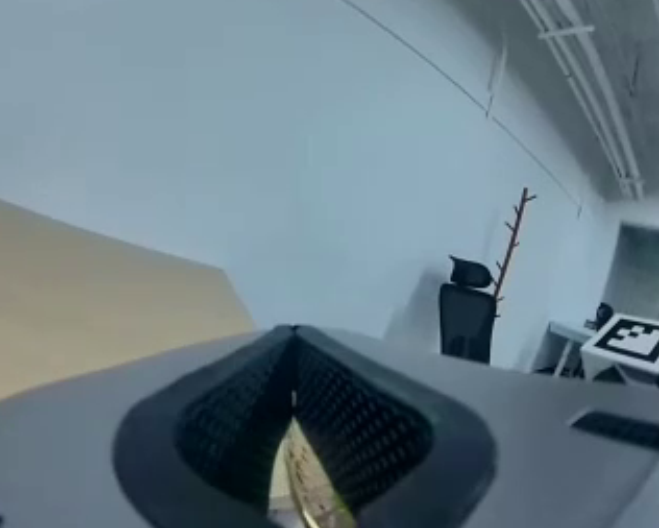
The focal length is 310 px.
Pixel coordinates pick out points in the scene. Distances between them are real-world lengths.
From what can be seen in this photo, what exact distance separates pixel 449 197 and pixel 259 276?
1204mm

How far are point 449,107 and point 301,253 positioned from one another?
1.189 meters

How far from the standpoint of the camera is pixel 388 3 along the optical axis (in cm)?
121.1

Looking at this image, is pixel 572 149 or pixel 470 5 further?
pixel 572 149

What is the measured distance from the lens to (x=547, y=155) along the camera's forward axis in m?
2.423

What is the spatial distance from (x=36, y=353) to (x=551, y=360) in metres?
5.107

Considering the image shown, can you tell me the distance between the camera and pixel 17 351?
361mm

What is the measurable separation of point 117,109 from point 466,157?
186.5cm

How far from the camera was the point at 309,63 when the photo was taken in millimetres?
1126

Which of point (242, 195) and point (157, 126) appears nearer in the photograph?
point (157, 126)

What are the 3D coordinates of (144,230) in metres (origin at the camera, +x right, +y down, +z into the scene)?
(-0.671, -0.094, 1.039)

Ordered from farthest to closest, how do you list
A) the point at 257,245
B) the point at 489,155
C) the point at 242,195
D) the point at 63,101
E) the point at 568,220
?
1. the point at 568,220
2. the point at 489,155
3. the point at 257,245
4. the point at 242,195
5. the point at 63,101

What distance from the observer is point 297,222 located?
1350mm

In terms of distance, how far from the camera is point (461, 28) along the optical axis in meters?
1.507

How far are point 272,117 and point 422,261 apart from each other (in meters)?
1.196

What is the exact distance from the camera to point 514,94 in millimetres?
1942

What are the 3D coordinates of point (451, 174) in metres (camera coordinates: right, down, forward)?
(0.733, -0.498, 1.777)

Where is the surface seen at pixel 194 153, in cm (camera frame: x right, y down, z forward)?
(-49.4, -38.9, 103.3)

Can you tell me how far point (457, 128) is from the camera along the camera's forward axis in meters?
1.703

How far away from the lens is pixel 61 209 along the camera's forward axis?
0.860 m

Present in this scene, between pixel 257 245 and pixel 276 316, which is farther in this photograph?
pixel 276 316

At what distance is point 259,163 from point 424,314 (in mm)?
1404

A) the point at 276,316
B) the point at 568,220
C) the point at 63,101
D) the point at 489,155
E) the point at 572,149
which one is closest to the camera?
the point at 63,101
